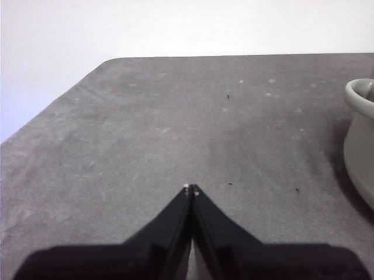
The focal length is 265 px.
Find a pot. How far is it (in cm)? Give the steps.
Location: (360, 140)
Edges: (358, 79), (358, 192)
Size in the image = 192 - 79 = 113 px
Actual size ≈ 10.9 cm
Depth = focal length * actual size / size in the image = 265 * 10.9 / 113 = 25.6 cm
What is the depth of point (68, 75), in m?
0.792
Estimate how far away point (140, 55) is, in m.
0.761
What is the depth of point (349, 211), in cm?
26.5
